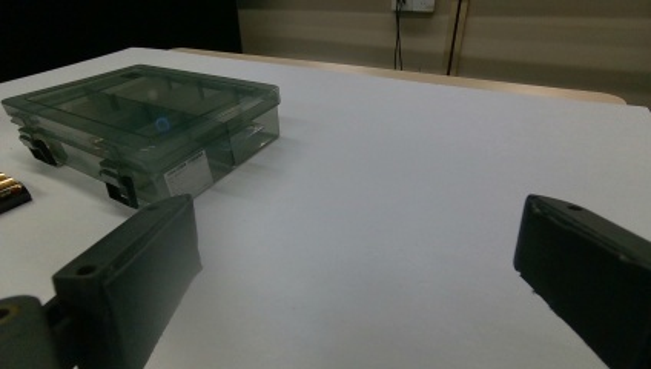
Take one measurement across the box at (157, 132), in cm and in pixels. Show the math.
Real size ≈ 20.4 cm
Endpoints: (35, 155), (276, 110)
Apparent size = √((276 − 35)² + (155 − 110)²) = 245 px
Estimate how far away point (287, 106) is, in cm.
36.8
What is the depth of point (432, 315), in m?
0.154
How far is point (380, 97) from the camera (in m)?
0.377
